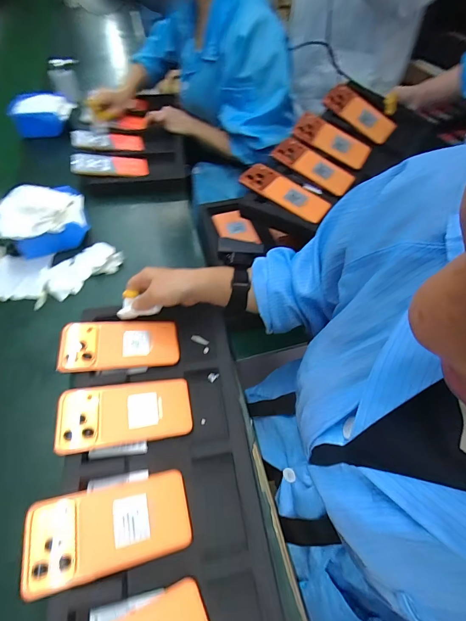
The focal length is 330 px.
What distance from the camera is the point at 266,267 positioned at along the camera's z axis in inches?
18.42

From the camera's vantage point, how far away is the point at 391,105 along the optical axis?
0.76m

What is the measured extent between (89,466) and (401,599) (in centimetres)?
33.8

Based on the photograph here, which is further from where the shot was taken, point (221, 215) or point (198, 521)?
point (221, 215)

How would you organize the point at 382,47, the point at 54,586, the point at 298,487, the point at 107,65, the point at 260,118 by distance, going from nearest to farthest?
the point at 54,586, the point at 298,487, the point at 260,118, the point at 382,47, the point at 107,65

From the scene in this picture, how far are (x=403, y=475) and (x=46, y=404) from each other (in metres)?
0.43

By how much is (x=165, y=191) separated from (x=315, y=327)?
518 millimetres

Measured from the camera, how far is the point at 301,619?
0.34 metres

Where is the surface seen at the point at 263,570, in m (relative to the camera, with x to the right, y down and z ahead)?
(0.031, 0.262, 0.332)

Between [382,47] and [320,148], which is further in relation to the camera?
[382,47]

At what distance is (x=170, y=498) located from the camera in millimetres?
380

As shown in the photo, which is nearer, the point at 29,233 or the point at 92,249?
the point at 29,233

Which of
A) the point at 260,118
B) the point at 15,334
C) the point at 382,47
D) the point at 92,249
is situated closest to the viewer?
the point at 15,334

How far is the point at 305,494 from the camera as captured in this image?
42.7 centimetres

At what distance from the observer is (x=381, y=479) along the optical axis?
0.793 feet

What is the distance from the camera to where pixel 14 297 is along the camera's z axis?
0.57m

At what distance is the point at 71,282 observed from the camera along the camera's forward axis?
1.954ft

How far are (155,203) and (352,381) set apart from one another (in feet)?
2.04

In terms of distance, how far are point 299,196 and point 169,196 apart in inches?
13.22

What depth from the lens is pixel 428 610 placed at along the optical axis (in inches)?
8.67

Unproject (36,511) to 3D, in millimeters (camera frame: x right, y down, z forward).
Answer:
(-206, 210, 346)

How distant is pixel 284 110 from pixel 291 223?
0.39 m

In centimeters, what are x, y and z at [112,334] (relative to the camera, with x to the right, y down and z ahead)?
(-18.1, 3.5, 49.5)
